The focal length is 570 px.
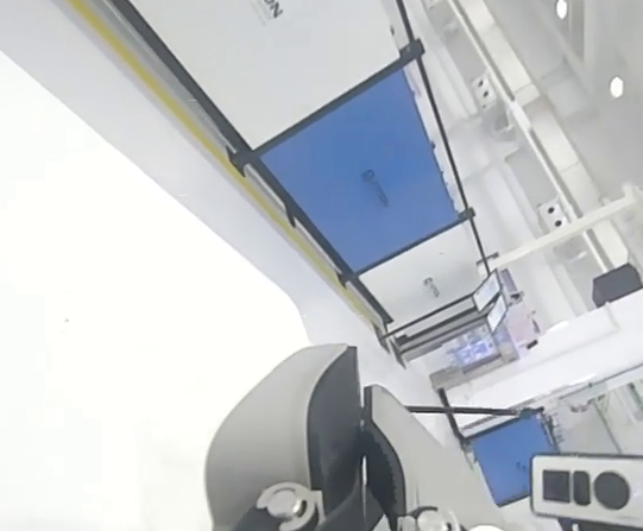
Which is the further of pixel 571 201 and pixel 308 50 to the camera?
pixel 571 201

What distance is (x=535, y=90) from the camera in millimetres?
4997

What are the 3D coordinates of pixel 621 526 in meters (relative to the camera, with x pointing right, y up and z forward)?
(0.136, -0.117, 0.227)

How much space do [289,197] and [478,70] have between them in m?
2.891

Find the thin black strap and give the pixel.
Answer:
[462, 409]

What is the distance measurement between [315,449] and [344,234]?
3144 millimetres

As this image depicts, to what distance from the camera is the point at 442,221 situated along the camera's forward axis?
3.299 metres

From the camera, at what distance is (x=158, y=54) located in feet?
7.445

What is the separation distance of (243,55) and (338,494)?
7.780ft

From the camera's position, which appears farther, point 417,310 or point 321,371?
point 417,310

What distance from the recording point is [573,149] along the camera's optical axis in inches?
190.81

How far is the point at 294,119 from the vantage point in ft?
8.394

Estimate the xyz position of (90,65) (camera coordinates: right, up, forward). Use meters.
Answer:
(-0.758, 0.644, 1.998)

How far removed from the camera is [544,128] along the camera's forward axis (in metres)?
4.953

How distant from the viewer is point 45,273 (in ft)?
1.207

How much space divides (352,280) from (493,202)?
1.807 m

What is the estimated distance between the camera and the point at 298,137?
268.4cm

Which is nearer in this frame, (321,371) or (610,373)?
(321,371)
